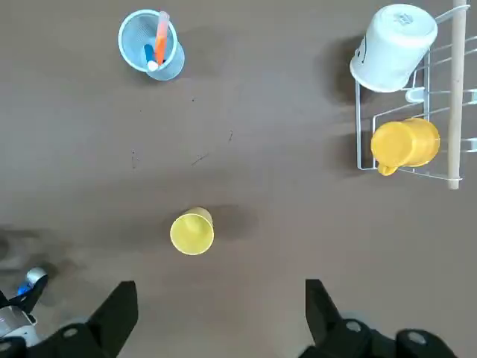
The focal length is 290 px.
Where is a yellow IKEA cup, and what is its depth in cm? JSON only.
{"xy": [410, 142], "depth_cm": 39.7}
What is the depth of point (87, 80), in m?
0.538
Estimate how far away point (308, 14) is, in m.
0.518
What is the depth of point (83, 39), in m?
0.526
